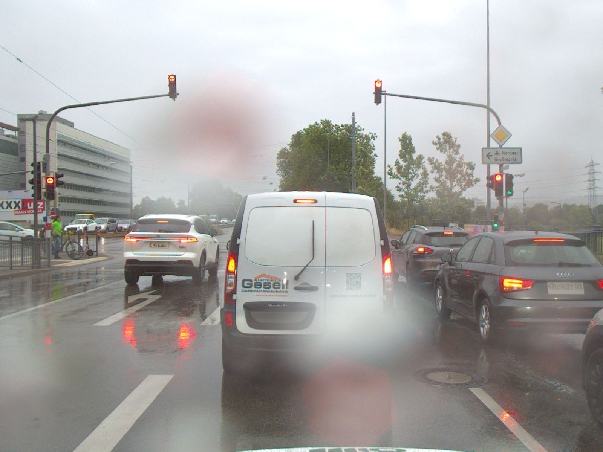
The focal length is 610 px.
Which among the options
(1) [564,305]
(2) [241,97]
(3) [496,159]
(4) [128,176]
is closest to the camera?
(2) [241,97]

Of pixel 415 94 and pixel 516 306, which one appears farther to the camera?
pixel 415 94

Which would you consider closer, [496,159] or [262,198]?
[262,198]

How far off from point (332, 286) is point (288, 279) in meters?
0.42

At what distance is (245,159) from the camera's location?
5846 millimetres

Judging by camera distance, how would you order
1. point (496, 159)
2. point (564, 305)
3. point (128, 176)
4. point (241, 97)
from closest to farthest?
point (241, 97) < point (564, 305) < point (128, 176) < point (496, 159)

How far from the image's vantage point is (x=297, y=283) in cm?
575

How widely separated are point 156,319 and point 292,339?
9.13m

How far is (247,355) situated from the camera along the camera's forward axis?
5.67 metres

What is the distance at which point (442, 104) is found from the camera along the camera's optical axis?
2316 cm

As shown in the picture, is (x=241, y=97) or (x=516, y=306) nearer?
(x=241, y=97)

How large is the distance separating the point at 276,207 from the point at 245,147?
632 millimetres

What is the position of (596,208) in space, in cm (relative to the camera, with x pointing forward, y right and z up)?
(2185, 1077, 59)

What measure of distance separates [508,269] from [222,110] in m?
3.97

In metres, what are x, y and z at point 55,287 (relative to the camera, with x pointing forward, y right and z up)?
(23.73, -9.40, -2.23)

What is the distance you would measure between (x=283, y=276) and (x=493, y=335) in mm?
3022

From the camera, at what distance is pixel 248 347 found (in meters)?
5.65

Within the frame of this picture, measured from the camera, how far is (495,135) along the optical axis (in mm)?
22969

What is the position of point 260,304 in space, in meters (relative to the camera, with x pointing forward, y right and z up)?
(5.71, -0.38, -0.70)

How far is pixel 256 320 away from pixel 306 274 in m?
0.61

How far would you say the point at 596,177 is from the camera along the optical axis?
21.8m

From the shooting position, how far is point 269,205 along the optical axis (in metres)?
5.86

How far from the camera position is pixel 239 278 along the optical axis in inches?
228
